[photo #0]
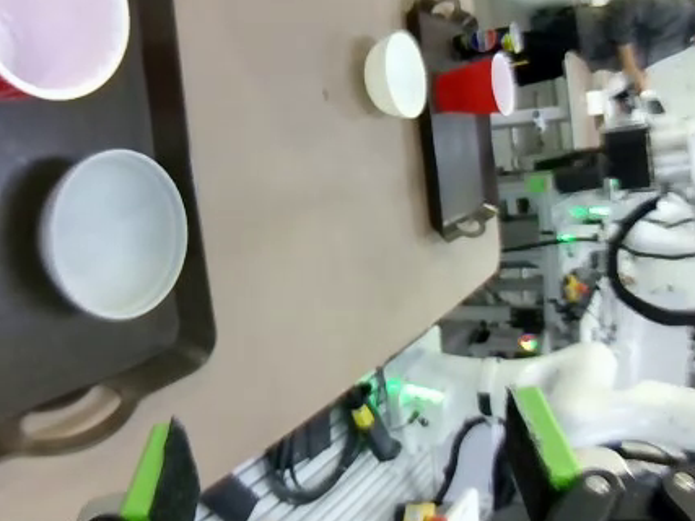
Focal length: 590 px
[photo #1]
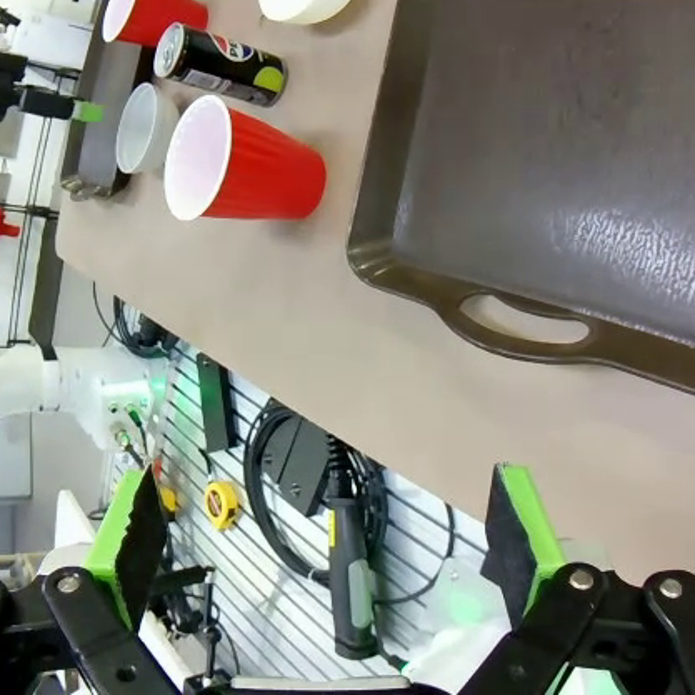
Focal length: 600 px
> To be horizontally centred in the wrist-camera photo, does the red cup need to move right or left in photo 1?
right
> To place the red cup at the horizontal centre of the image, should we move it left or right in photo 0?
left
